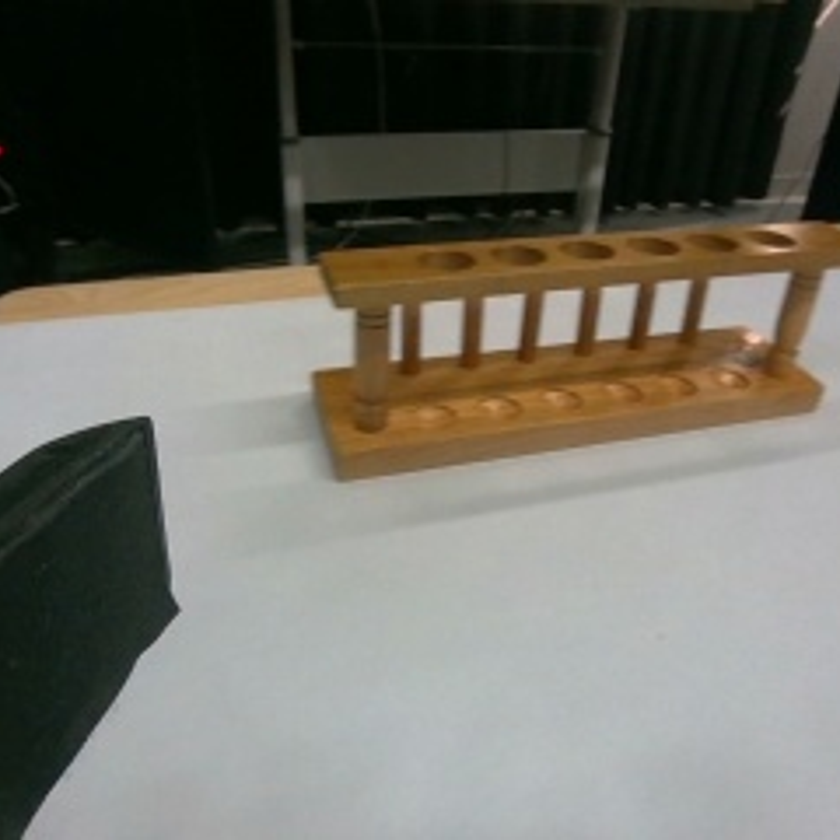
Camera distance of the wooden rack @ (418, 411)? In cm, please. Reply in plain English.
Seen from the camera, the wooden rack @ (418, 411) lies at a depth of 33 centimetres.

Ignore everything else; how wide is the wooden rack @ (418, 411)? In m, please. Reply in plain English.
The wooden rack @ (418, 411) is approximately 0.09 metres in width.

